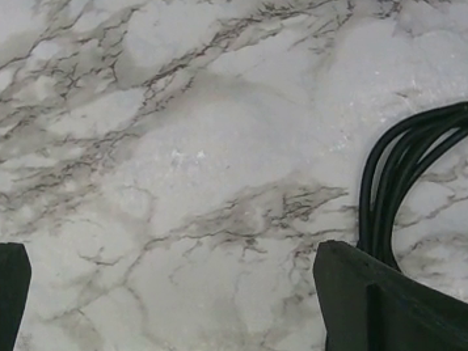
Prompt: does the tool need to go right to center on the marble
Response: No.

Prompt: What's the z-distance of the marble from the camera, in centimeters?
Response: 34.4 cm.

